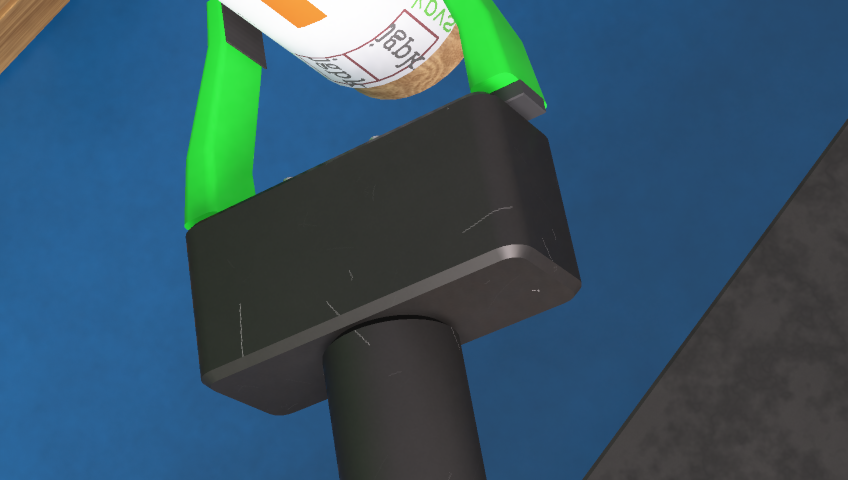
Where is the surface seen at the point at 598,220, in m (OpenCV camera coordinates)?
(0.163, -0.018, 1.534)

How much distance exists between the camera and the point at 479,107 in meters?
0.500

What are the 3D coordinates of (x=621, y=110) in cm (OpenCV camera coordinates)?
(18.9, -12.4, 156.8)

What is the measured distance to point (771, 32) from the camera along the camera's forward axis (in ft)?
5.215

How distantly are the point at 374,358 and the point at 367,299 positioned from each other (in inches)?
0.73

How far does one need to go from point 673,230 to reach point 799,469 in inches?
28.67

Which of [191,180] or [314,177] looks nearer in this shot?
[314,177]

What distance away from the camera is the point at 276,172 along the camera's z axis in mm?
1557

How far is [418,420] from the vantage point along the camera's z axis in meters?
0.481

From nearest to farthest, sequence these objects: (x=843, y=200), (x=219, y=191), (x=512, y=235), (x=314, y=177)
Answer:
(x=512, y=235) → (x=314, y=177) → (x=219, y=191) → (x=843, y=200)

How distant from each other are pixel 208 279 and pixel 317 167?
52 millimetres

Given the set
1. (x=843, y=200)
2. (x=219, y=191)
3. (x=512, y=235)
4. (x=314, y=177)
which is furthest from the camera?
(x=843, y=200)

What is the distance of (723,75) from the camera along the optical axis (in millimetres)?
1577

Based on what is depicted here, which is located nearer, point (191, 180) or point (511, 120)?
point (511, 120)

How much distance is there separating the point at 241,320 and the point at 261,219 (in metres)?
0.034

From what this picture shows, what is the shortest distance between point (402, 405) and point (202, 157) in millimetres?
135

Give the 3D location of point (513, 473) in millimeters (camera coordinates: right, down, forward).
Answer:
(80, 208, 1463)

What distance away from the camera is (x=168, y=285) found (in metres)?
1.524

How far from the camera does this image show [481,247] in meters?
0.481

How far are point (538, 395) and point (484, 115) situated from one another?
39.58 inches

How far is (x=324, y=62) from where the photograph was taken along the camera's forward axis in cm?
59.6

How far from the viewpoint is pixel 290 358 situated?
51.5 centimetres
